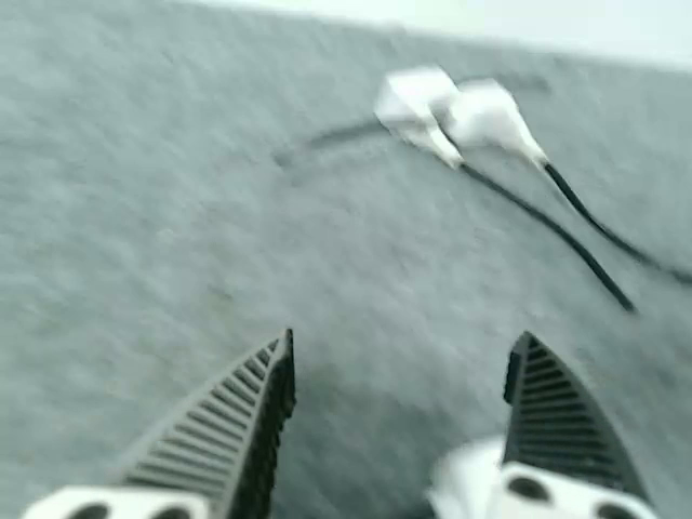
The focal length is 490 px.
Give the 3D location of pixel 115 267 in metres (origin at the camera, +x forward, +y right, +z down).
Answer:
(0.206, -0.096, 0.003)

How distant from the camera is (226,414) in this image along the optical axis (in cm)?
9.2

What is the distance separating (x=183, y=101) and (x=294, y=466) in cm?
22.0

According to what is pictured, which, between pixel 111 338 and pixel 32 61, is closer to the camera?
pixel 111 338

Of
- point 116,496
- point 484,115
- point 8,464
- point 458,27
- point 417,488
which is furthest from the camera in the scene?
point 458,27

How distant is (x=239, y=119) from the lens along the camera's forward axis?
0.293m

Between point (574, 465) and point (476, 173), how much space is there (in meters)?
0.246

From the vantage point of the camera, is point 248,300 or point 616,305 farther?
point 616,305

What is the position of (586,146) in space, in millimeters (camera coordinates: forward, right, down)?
(371, 184, -86)

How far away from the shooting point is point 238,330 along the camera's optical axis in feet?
0.657

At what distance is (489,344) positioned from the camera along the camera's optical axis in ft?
0.741

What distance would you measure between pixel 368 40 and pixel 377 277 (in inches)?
9.82

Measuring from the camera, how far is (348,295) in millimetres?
226

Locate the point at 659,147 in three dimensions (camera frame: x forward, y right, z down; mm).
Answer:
(399, 257, -92)

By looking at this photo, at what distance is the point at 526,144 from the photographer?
0.320 meters

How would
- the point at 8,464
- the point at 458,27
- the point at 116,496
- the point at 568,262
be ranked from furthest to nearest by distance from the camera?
the point at 458,27 → the point at 568,262 → the point at 8,464 → the point at 116,496

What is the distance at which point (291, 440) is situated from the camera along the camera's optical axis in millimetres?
177

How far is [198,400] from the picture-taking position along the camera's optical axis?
0.095m

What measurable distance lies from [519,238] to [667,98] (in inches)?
12.59

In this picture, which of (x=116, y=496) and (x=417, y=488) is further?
(x=417, y=488)

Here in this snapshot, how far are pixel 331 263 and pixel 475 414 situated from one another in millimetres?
93

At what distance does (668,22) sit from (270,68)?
1.349 feet

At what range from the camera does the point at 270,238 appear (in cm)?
23.7
